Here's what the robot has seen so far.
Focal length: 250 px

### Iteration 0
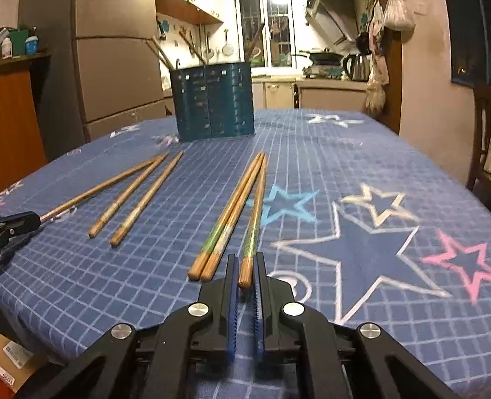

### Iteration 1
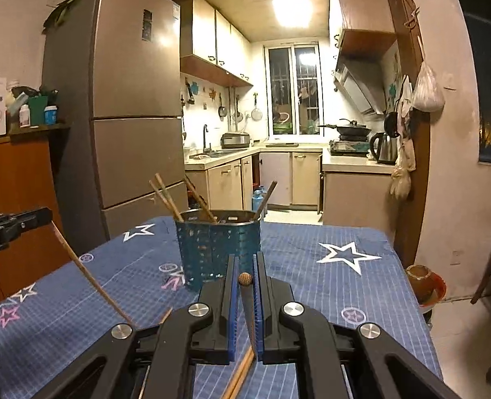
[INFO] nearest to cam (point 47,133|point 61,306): point 61,306
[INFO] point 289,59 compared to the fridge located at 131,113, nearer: the fridge located at 131,113
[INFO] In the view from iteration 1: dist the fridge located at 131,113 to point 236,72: 200.9 cm
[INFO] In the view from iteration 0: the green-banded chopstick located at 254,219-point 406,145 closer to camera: the green-banded chopstick located at 254,219
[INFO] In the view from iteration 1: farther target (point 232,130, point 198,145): point 232,130
